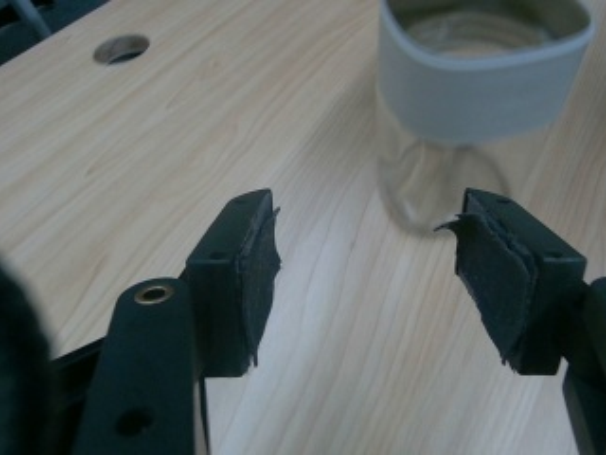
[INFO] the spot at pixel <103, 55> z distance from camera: 0.39 metres
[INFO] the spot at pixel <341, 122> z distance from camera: 0.28 metres
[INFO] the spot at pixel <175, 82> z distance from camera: 0.34 metres
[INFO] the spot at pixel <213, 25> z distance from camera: 0.39 metres
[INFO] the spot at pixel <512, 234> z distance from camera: 0.08 metres
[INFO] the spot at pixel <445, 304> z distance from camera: 0.19 metres
